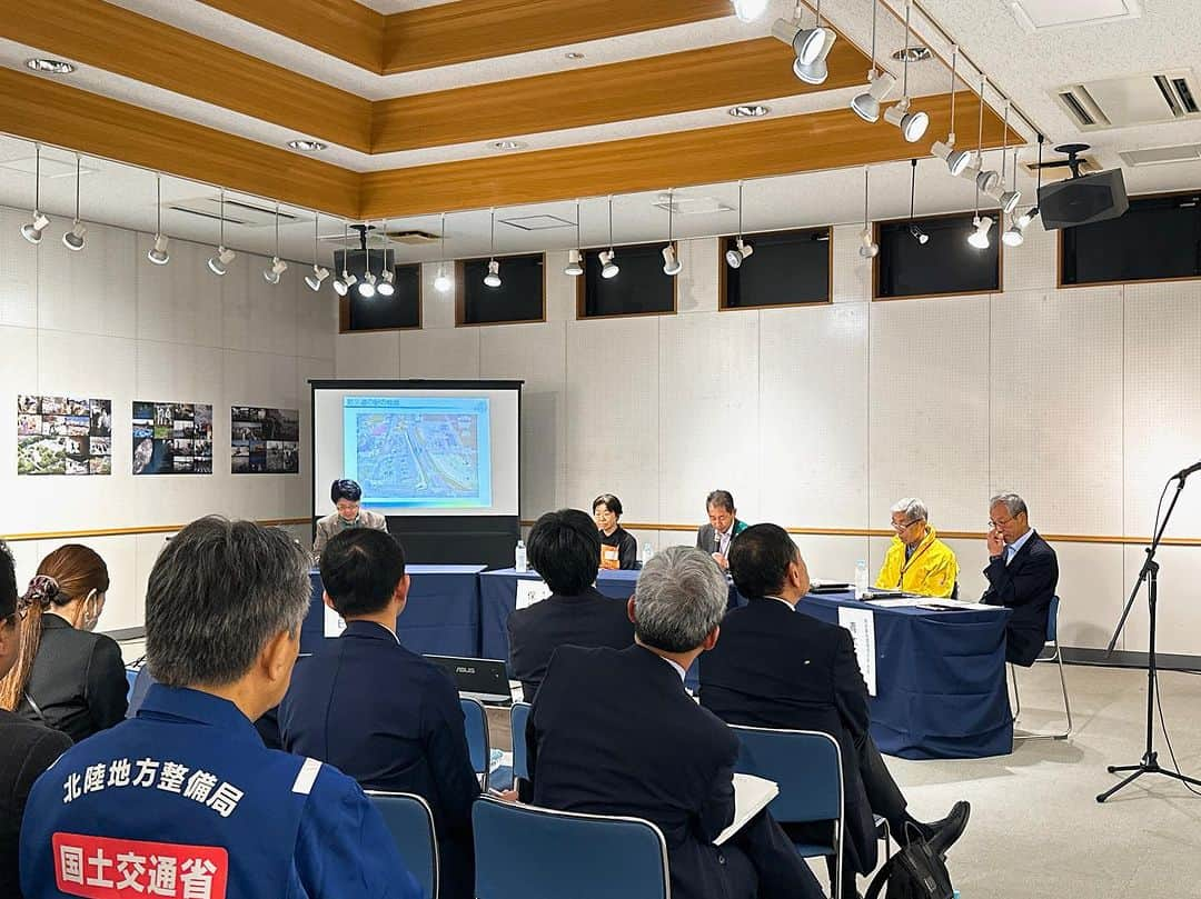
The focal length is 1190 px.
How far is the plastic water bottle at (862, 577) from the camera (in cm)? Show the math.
Edges: (861, 559), (861, 599)
Actual size ≈ 21.2 cm
Apparent size = 599 − 559 = 40 px
Depth = focal length × actual size / apparent size = 1190 × 21.2 / 40 = 630.7 cm
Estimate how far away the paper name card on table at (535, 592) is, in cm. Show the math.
Edges: (515, 594), (550, 594)
Actual size ≈ 21.0 cm
Apparent size = 550 − 515 = 35 px
Depth = focal length × actual size / apparent size = 1190 × 21.0 / 35 = 714.0 cm
